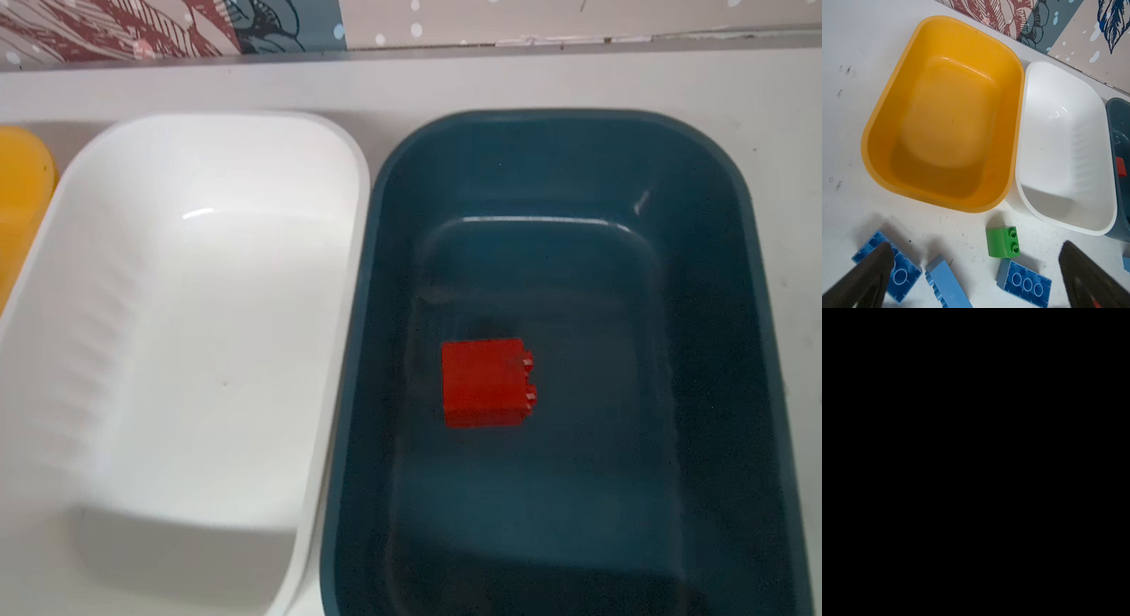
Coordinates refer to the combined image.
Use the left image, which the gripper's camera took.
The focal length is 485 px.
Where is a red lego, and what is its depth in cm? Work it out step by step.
Location: (488, 384)
Edge pixels: (442, 385), (529, 381)
Span in the image = √((529 − 442)² + (385 − 381)²) = 87 px
True span ≈ 3.9 cm
Distance from the camera = focal length × true span ÷ span in the image = 485 × 3.9 ÷ 87 = 21.7 cm
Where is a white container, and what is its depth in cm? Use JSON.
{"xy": [183, 364], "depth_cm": 27.4}
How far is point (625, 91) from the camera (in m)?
0.314
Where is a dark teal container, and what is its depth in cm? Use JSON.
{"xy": [766, 321], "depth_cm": 18.6}
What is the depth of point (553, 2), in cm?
34.0
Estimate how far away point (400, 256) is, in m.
0.257
